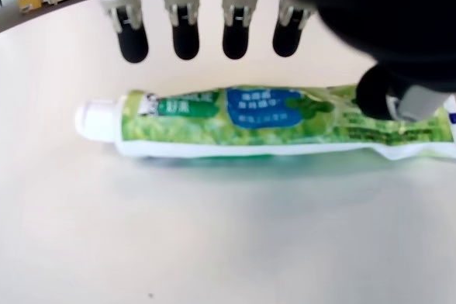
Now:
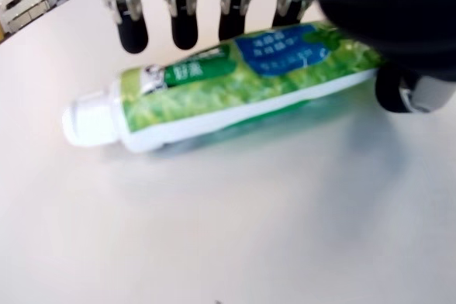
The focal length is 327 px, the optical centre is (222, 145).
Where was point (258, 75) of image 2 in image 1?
[233, 124]
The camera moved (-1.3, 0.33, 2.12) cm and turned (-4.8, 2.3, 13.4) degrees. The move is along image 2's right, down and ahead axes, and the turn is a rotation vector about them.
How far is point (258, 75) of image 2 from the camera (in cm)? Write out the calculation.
Same point in image 1: (233, 124)
Lens distortion: small
Without the rotation = (233, 124) rotated by (4.8, -2.3, -13.4) degrees = (212, 96)
Parallax in x = 212 - 258 = -46 px
Pixels from centre = 212 - 222 = -10 px
Depth = (focal length · move right - pixels from centre · move ahead) / parallax = (327 · (-1.3) - (-10) · 2.12) / (-46) = (-425.1 - (-21.2)) / (-46) = -403.9 / (-46) = 8.8 cm
